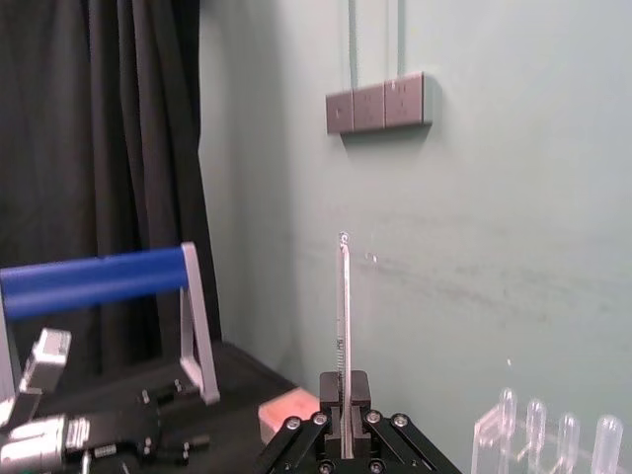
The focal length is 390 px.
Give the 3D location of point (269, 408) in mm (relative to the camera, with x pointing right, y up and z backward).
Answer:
(-77, -251, -588)

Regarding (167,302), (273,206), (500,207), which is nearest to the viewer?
(500,207)

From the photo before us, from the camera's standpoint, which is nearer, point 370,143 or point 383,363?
point 370,143

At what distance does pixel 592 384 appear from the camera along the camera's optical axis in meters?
0.601

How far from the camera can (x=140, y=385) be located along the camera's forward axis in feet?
2.452

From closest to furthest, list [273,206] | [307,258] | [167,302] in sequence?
[167,302] < [307,258] < [273,206]

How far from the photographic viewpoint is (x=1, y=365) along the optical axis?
1.723ft

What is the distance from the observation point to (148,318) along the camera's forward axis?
116.2 cm

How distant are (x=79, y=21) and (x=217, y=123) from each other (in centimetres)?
47.1

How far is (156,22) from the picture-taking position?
933mm

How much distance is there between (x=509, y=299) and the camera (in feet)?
2.231

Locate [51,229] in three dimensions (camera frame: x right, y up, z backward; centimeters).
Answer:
(-78.8, 4.0, -113.3)

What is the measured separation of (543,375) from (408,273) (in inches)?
12.18

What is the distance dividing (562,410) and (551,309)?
0.562ft

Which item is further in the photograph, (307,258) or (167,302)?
(307,258)

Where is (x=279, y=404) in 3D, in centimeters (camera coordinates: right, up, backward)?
(-6.1, -24.8, -59.7)

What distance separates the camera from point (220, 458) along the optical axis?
55.9 centimetres

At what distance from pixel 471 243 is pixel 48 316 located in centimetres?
113.0

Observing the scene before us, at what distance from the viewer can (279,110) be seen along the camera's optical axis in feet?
3.573

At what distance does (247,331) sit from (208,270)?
1.537ft

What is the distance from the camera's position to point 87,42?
106.1 centimetres

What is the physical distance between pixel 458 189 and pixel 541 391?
381 millimetres
